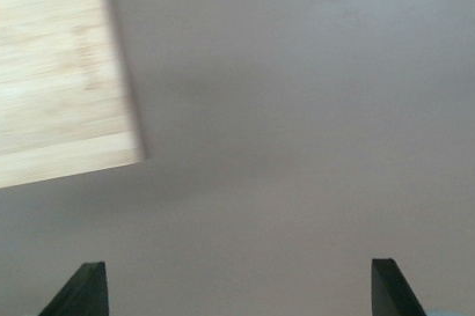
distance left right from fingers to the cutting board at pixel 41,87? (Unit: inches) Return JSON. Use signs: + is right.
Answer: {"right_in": -8.8}
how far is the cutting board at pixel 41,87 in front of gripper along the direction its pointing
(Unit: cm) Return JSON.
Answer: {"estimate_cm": 30.9}
